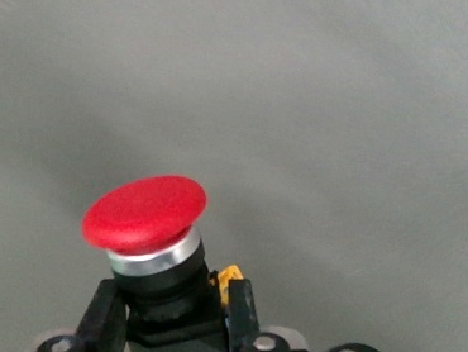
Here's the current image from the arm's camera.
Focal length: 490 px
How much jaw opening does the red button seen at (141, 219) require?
about 0.036 m
